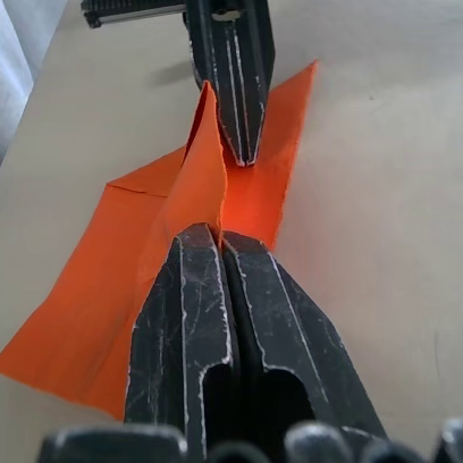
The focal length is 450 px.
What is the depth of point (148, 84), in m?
0.213
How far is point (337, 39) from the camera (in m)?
0.179
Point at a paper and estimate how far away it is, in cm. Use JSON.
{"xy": [68, 352], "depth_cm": 13.1}
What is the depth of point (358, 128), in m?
0.149
